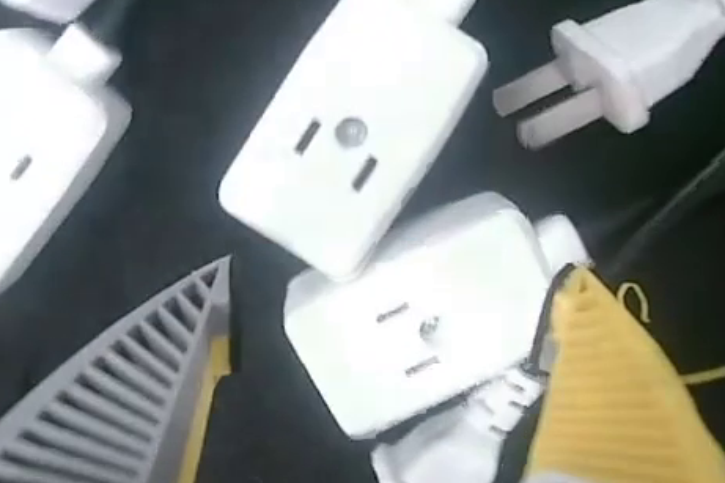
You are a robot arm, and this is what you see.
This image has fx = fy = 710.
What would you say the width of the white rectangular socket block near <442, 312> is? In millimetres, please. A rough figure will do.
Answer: 31 mm.
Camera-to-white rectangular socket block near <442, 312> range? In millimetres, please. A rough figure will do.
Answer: 126 mm.
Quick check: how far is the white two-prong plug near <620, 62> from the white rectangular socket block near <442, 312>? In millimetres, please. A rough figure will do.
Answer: 51 mm.
